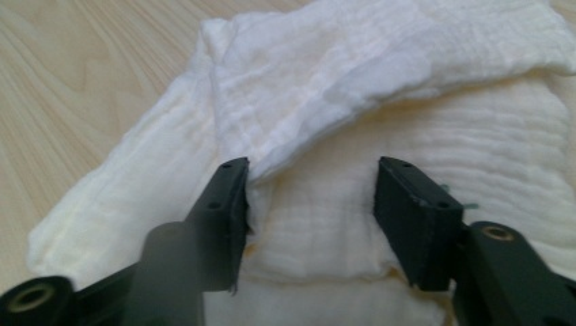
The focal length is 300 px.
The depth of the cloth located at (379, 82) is 91 millimeters.
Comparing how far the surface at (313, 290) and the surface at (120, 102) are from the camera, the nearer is the surface at (313, 290).
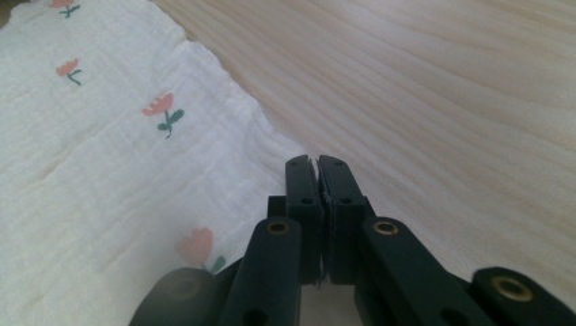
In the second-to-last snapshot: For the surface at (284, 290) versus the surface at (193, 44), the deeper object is the surface at (193, 44).
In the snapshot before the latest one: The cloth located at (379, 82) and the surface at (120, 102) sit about 130 millimeters from each other.
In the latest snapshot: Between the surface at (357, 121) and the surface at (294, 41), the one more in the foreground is the surface at (357, 121).
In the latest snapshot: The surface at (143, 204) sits 125 millimeters from the camera.
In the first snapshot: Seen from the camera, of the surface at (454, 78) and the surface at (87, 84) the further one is the surface at (87, 84).
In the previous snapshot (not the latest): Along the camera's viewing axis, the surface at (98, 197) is 95 millimeters out.
